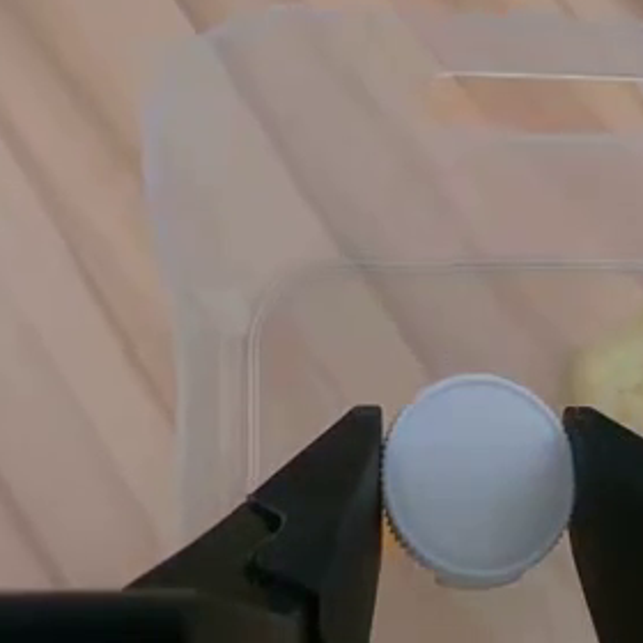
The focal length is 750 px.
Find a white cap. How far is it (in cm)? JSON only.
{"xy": [478, 460], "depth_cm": 9.9}
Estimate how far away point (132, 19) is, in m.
0.197
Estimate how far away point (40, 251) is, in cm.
17.6
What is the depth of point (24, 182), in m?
0.180
